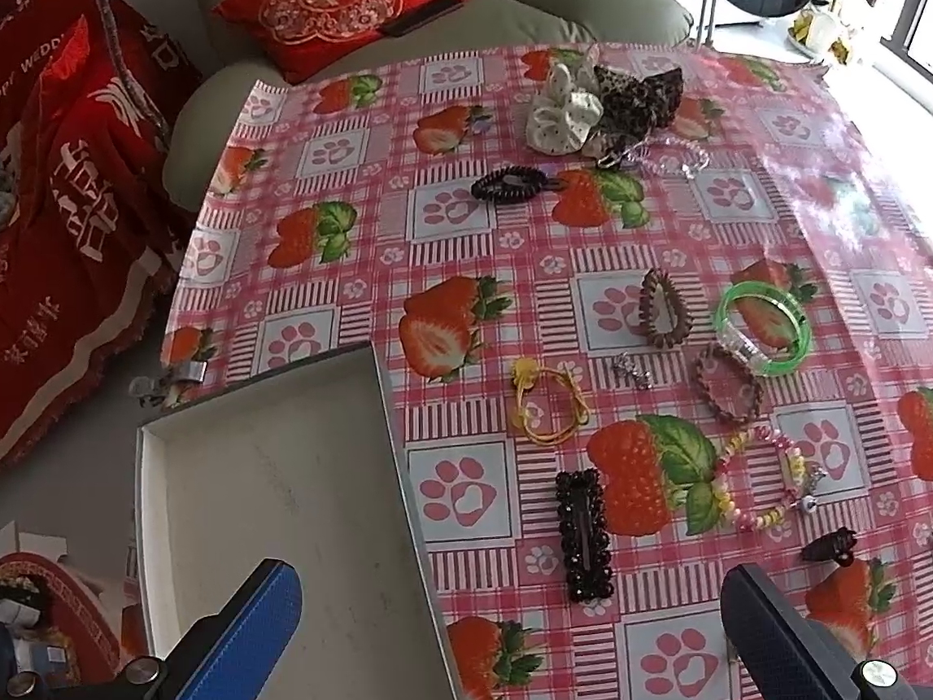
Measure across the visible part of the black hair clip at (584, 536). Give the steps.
Actual size ≈ 7.9 cm
Endpoints: (577, 473), (592, 600)
Apparent size = √((592 − 577)² + (600 − 473)²) = 128 px
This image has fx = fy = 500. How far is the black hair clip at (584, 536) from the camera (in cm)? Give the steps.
Depth = focal length × actual size ÷ apparent size = 500 × 7.9 ÷ 128 = 30.9 cm
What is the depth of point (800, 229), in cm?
37.6
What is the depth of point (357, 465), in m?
0.324
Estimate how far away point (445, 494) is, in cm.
31.7
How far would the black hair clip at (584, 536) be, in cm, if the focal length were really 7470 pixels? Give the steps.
Depth = focal length × actual size ÷ apparent size = 7470 × 7.9 ÷ 128 = 461.0 cm
